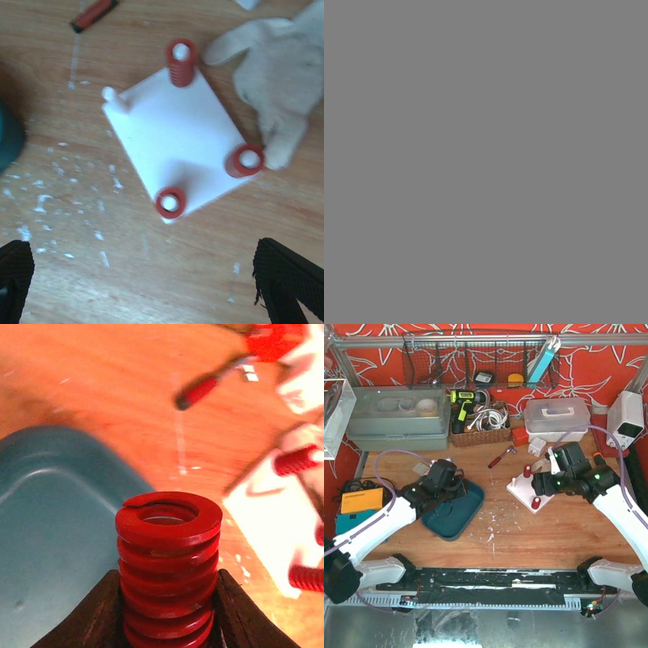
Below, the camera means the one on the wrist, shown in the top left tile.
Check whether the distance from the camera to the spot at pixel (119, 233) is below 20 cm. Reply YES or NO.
NO
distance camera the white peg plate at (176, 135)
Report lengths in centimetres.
~30.0 cm
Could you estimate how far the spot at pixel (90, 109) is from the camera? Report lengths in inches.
~13.0 in
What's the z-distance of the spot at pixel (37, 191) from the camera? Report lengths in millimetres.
~322 mm
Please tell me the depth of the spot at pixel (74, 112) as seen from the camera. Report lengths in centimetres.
~33.1 cm
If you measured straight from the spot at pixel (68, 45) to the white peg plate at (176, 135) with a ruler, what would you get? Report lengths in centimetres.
~19.7 cm
